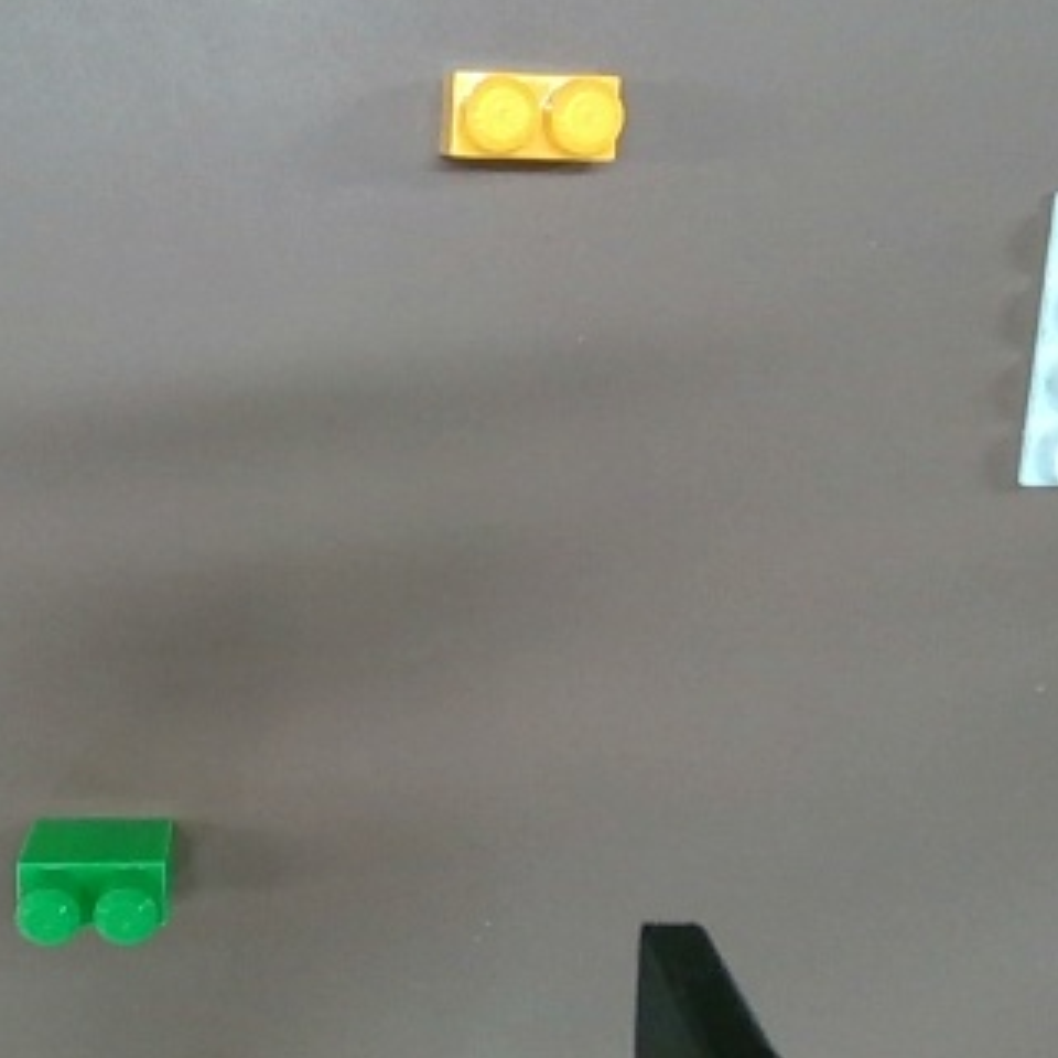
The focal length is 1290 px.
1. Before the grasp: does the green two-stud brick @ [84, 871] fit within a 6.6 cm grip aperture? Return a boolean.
true
